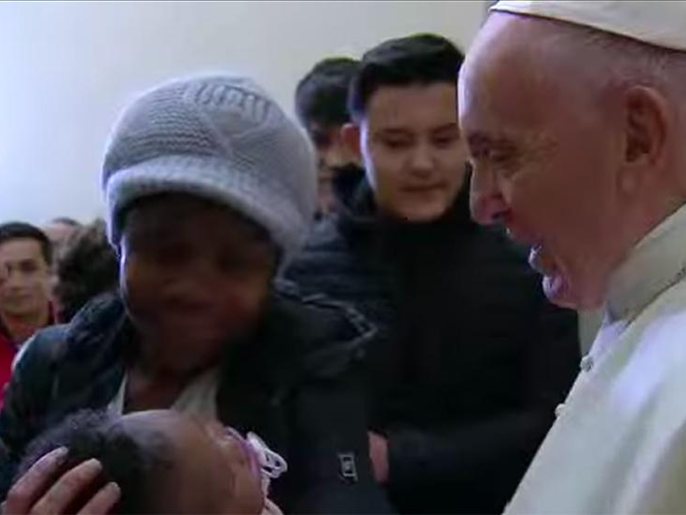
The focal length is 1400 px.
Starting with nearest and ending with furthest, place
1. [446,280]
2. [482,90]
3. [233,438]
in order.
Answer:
[233,438]
[482,90]
[446,280]

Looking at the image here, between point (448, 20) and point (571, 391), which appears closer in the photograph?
point (571, 391)

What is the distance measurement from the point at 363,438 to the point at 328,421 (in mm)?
73

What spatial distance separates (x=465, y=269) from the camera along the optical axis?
167cm

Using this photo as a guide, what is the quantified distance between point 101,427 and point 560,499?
1.43 feet

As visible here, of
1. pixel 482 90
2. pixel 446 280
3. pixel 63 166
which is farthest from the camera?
pixel 63 166

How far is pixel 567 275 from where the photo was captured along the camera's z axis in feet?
4.13

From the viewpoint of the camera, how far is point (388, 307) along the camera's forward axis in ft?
5.43

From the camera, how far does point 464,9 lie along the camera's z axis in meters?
3.08

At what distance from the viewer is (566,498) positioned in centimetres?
119

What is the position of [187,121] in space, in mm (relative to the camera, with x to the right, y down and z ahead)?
(-123, -107, 1102)

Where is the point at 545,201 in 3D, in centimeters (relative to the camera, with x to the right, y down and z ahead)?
(18, -5, 121)

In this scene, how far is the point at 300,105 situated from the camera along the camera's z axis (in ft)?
7.51

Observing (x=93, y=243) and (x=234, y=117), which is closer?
(x=234, y=117)

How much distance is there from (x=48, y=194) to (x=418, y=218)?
5.31 feet

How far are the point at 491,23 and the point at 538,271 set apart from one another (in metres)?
0.24

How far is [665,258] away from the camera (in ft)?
3.88

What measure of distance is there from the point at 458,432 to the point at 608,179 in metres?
0.51

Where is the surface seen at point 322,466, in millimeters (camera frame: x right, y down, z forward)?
(-16, 168, 1130)

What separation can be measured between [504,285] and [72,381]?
69 centimetres

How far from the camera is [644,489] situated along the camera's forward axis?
1098 millimetres

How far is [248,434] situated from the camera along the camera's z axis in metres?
1.06

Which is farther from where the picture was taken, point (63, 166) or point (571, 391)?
point (63, 166)
